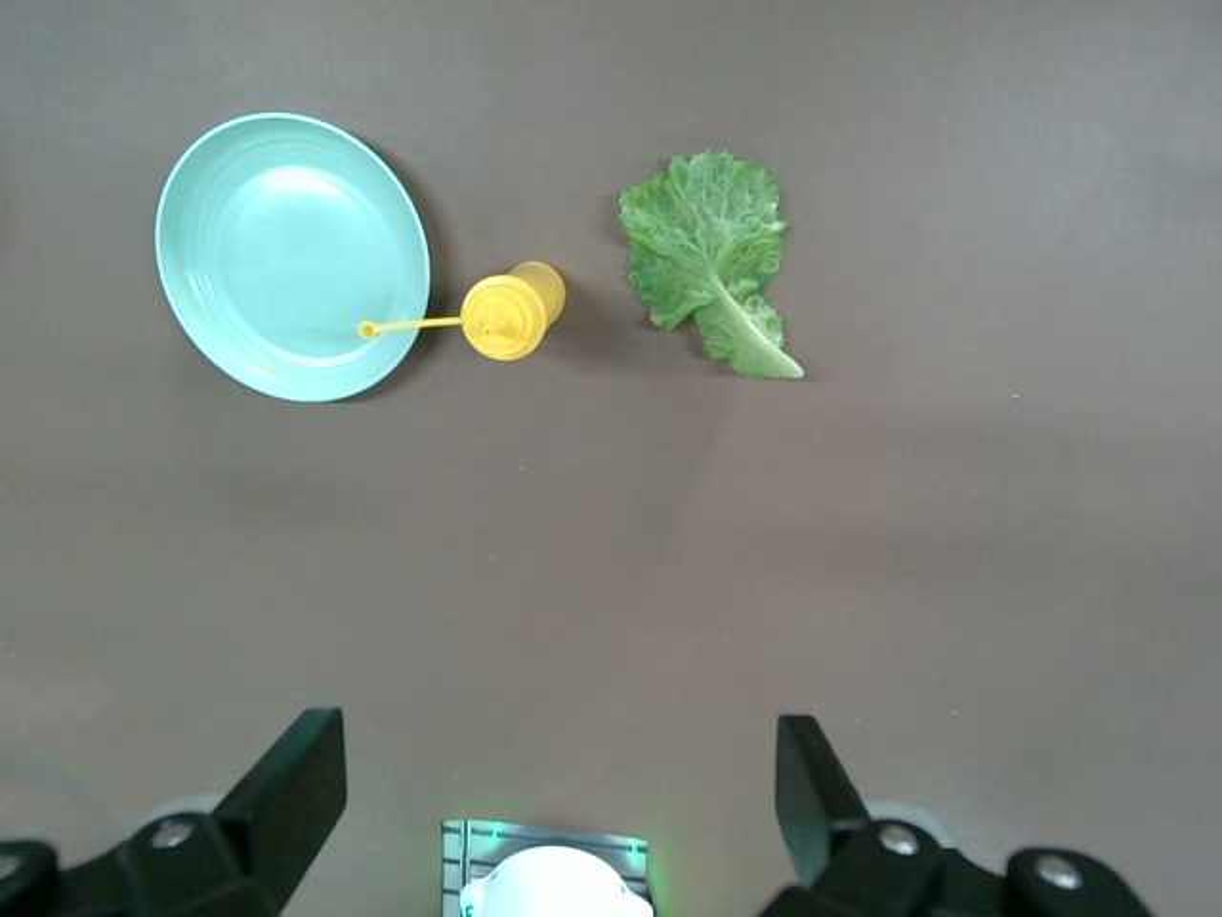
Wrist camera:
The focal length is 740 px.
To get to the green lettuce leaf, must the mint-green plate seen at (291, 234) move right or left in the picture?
right

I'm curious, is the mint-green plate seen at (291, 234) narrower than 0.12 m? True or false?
false

